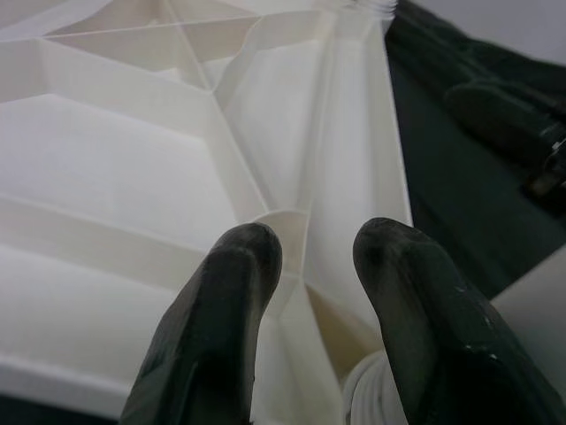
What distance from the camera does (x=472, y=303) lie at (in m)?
0.063

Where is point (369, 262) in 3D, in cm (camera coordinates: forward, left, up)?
(9.0, -2.0, -1.2)

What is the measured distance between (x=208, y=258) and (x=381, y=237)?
40 millimetres

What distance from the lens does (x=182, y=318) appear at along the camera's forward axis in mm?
61

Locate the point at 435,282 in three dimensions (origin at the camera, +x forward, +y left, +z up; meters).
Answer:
(0.065, -0.027, -0.013)

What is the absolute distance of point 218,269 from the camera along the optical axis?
0.069 metres

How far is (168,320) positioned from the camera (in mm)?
65

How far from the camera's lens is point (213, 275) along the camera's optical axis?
0.067 meters

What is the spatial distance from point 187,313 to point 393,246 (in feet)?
0.146

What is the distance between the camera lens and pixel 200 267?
7.3cm

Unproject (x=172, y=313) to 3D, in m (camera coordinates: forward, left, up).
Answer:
(0.065, 0.021, -0.018)

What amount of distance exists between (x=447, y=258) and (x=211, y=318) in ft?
0.159

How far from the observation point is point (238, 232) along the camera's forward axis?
3.55 inches

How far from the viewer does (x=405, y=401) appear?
7.4 cm

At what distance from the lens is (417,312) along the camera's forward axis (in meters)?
0.064
